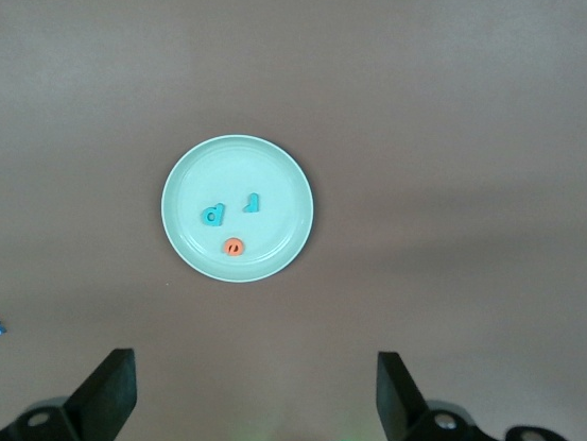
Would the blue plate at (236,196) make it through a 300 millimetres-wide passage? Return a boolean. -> True
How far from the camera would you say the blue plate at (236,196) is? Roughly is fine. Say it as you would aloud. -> Five hundred fifty-eight millimetres
